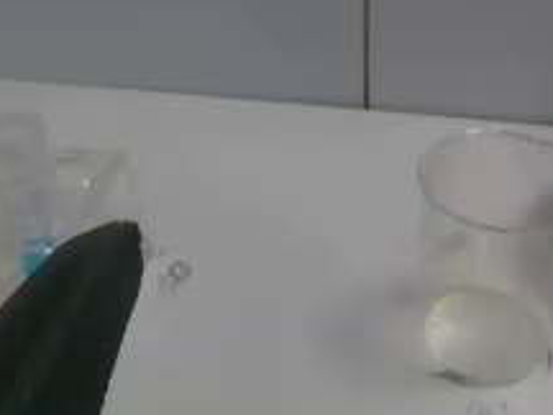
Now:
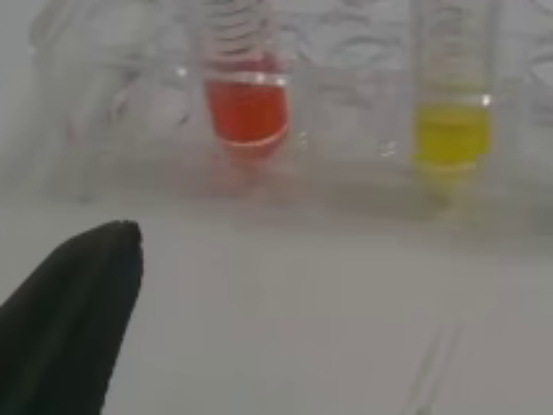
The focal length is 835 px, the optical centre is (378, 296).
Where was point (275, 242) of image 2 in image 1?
out of view
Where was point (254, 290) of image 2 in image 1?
out of view
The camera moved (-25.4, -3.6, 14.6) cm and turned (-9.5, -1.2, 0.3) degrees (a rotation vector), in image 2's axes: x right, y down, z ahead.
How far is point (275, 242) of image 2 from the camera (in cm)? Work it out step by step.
In image 1: out of view, so can't triangulate
Estimated depth ~ 30.8 cm
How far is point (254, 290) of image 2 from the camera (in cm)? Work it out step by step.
In image 1: out of view, so can't triangulate
Estimated depth ~ 29.4 cm
